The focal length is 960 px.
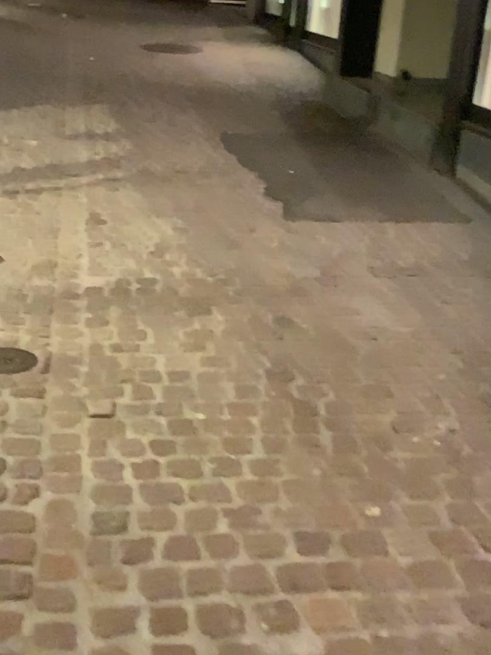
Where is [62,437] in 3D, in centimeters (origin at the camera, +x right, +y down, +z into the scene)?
(-50, 30, 258)

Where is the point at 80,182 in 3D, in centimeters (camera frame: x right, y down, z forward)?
(-85, -74, 490)

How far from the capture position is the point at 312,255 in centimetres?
408

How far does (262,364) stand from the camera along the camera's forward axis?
3087mm

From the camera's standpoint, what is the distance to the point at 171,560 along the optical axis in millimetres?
2121

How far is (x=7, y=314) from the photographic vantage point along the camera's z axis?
3272 mm

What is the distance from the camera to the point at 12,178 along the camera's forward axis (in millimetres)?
4880

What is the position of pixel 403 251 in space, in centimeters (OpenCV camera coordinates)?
(68, -33, 420)

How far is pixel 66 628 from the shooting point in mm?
1895

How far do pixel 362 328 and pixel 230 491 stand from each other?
1162mm

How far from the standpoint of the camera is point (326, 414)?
9.17 ft

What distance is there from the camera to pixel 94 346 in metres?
3.12

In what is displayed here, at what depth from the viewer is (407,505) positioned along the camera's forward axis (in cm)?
238
